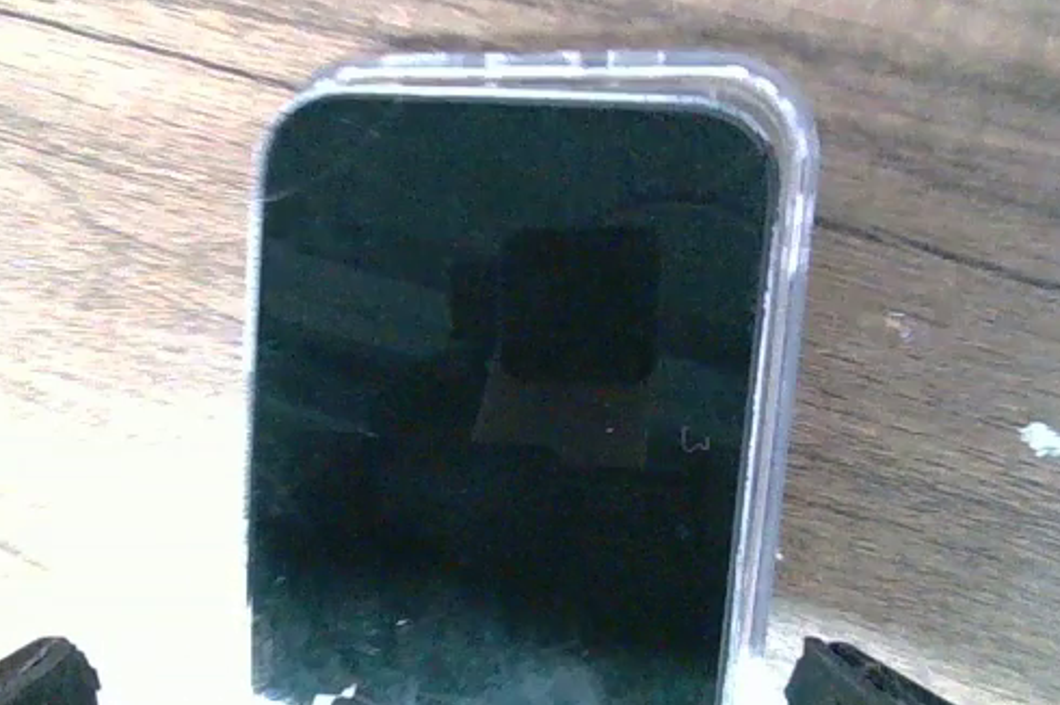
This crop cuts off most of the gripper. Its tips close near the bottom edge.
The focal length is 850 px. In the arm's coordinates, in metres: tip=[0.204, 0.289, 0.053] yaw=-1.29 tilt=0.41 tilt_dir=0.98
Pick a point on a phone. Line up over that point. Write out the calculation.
Phone: pixel (531, 260)
Where the gripper would land: (487, 616)
Gap right in the image ≈ 0.006 m
Gap up in the image ≈ 0.048 m
Image right, in the arm's axes = (cos(yaw), sin(yaw)) = (cos(-1.29), sin(-1.29)) = (0.277, -0.961)
Image up, in the arm's axes = (-sin(yaw), cos(yaw)) = (0.961, 0.277)
Move = gap right × image right + gap up × image up = 0.006 × (0.277, -0.961) + 0.048 × (0.961, 0.277) = (0.048, 0.008) m
New position = tip + move = (0.204, 0.289) + (0.048, 0.008) = (0.252, 0.297) m
Distance to move = √(0.048² + 0.008²) = 0.049 m
Lined up to begin with (within 0.02 m)? 0.049 ≥ 0.02, so no
